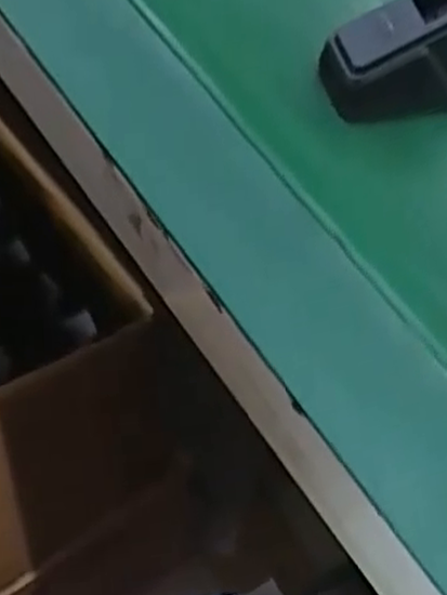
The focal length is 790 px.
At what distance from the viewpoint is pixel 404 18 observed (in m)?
0.356

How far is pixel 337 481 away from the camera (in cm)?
28.5

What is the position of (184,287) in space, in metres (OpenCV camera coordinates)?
(-0.015, -0.003, 0.322)

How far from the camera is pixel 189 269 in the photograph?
12.26 inches

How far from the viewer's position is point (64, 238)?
72.7 centimetres

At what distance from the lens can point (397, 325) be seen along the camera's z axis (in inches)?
11.12

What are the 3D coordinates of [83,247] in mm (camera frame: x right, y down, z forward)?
(-121, -39, 721)

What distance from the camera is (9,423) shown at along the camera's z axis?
62.9 cm

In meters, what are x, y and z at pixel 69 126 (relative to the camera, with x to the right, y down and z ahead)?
(-0.065, -0.069, 0.361)

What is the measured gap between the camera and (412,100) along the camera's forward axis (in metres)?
0.357

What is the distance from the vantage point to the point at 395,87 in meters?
0.350

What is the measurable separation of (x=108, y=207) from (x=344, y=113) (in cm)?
10.8

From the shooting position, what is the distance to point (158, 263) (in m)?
0.326
